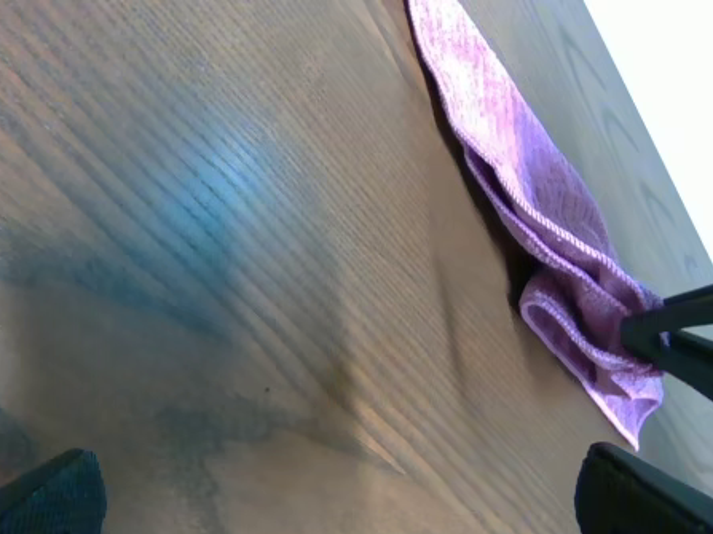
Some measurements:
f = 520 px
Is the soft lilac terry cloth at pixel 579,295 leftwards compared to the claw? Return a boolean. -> false
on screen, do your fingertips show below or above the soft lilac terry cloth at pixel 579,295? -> below
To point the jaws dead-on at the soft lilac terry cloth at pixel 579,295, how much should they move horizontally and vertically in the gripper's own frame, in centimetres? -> right by 15.2 cm / down by 7.1 cm
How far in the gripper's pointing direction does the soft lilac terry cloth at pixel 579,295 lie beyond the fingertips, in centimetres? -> ~21.2 cm
